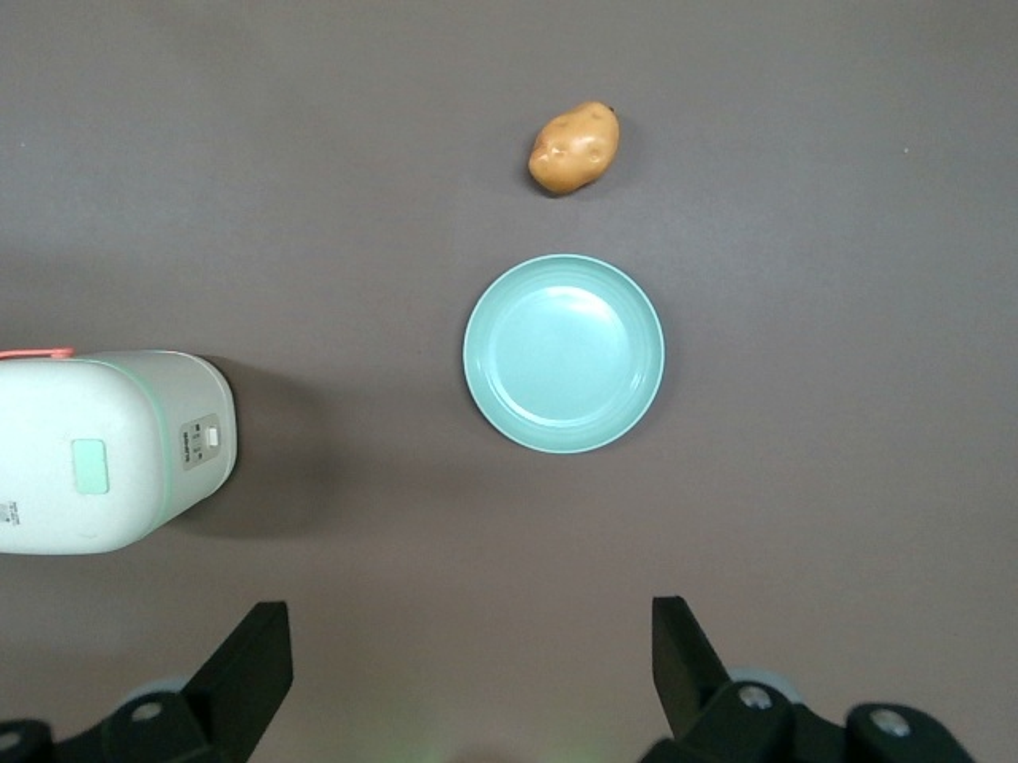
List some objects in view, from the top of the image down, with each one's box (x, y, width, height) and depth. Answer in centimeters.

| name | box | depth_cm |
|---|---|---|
| brown potato | [528, 102, 92, 92] | 55.5 |
| turquoise plate | [463, 254, 202, 199] | 62.3 |

